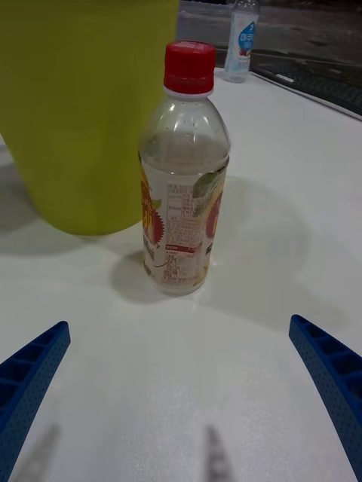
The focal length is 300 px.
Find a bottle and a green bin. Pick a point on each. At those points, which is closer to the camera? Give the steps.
Bottle: pixel (183, 174), depth ~ 20.2 cm
Green bin: pixel (84, 114), depth ~ 24.5 cm
Compare the depths: 20.2 < 24.5
Closer: bottle
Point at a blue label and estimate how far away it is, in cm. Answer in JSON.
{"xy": [243, 41], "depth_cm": 70.4}
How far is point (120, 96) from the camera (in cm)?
24.7
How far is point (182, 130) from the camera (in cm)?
19.0
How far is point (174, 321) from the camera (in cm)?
27.9
